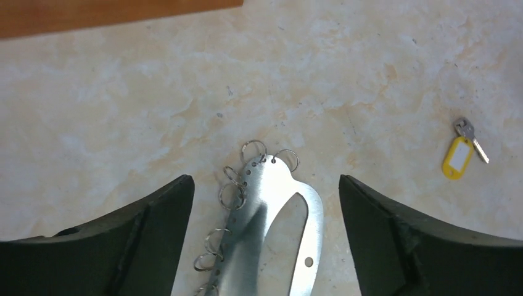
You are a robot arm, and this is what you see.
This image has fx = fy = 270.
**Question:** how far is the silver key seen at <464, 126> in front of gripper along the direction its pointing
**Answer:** 11.9 cm

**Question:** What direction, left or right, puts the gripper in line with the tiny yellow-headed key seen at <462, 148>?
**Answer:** right

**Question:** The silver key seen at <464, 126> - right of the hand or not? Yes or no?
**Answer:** yes

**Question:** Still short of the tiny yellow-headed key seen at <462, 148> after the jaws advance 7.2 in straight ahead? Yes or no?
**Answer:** no

